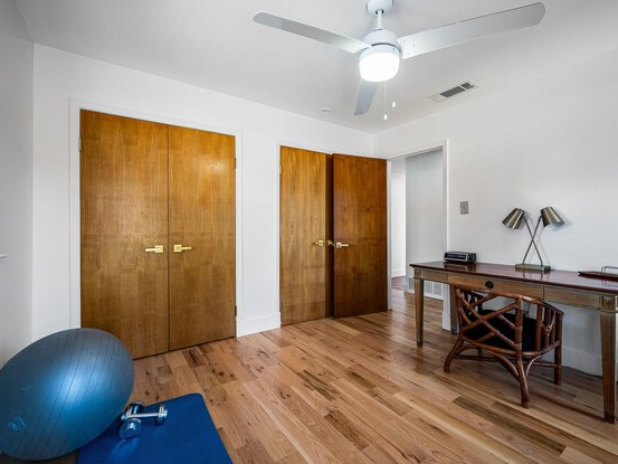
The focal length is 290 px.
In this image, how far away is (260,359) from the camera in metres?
2.51

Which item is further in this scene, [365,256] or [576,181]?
[365,256]

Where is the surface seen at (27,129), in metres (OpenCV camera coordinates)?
(-1.95, -0.71, 1.98)

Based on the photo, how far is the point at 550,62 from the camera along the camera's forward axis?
236 centimetres

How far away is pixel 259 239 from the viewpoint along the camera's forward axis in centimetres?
318

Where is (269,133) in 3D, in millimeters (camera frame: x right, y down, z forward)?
(-444, -1108, 3250)

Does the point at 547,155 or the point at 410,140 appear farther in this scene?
the point at 410,140

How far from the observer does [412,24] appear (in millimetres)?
1887

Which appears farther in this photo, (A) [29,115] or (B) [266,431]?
(A) [29,115]

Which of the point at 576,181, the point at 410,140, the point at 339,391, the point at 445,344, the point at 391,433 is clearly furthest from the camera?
the point at 410,140

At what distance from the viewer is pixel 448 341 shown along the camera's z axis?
2.89 meters

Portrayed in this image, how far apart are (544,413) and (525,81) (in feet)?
8.83

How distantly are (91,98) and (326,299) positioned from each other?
10.1ft

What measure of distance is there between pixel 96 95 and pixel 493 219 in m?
3.75

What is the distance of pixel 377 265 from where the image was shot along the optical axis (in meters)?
3.90

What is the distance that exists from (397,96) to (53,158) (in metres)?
3.05

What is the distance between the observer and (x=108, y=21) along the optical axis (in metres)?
1.90

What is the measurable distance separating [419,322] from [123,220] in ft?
9.23

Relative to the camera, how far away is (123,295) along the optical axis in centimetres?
242

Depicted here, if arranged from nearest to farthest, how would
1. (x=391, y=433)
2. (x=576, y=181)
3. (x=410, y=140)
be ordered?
(x=391, y=433)
(x=576, y=181)
(x=410, y=140)

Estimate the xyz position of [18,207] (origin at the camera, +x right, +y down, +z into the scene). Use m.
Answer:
(-1.84, -0.15, 1.81)

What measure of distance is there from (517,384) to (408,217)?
136 inches

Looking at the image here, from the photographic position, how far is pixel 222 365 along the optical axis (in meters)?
2.40
